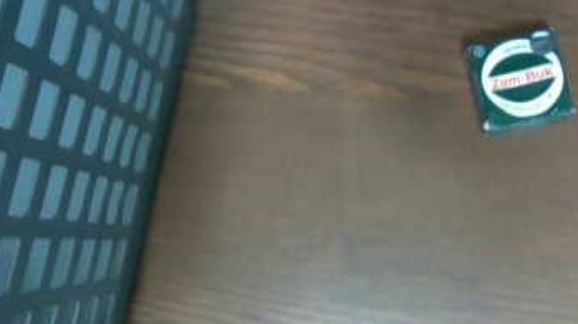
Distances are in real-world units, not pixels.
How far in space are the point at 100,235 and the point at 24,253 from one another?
2.96 inches

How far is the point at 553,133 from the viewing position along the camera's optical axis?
36.7 centimetres

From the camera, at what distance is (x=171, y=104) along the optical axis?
1.389 feet

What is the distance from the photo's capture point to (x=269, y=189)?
411mm

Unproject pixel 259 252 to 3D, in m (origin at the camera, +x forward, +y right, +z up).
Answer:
(0.404, -0.021, -0.067)

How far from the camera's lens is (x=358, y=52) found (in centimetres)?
41.3

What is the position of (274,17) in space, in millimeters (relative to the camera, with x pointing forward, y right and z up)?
(434, -10, 113)

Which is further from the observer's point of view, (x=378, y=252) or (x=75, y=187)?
(x=378, y=252)

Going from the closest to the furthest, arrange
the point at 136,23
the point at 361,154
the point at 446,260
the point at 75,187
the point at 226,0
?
the point at 75,187 → the point at 136,23 → the point at 446,260 → the point at 361,154 → the point at 226,0

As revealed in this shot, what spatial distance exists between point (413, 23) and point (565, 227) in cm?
18.9

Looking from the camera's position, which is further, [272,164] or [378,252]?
[272,164]

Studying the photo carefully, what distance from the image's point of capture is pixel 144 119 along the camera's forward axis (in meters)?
0.375

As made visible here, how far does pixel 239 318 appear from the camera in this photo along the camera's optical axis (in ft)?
1.310

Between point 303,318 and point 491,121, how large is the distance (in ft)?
0.634

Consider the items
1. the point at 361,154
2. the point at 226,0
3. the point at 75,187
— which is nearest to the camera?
the point at 75,187

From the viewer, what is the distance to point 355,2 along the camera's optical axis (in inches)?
16.55

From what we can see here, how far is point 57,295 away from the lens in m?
0.307

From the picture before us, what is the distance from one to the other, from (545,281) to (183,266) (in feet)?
0.869

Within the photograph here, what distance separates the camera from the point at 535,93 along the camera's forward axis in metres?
0.352

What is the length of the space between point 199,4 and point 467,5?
0.211m

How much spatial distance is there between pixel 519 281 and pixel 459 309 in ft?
0.153

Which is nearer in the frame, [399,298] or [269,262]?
[399,298]

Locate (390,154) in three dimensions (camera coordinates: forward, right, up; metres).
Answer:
(0.394, 0.075, 0.005)
